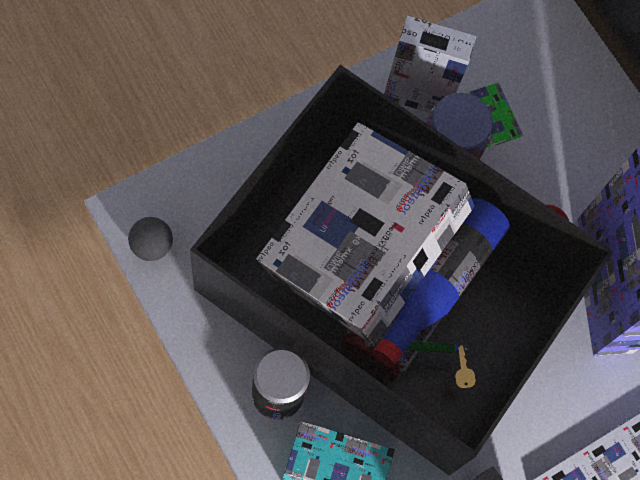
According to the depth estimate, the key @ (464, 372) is 1.5 m from the camera.
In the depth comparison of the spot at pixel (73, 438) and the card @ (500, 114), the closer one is the card @ (500, 114).
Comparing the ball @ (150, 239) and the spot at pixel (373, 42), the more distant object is the spot at pixel (373, 42).
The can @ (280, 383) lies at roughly 1.4 m from the camera.
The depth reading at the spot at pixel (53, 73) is 2.6 m.
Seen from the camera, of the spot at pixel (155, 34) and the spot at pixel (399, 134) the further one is the spot at pixel (155, 34).
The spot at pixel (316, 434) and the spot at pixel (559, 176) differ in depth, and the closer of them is the spot at pixel (316, 434).
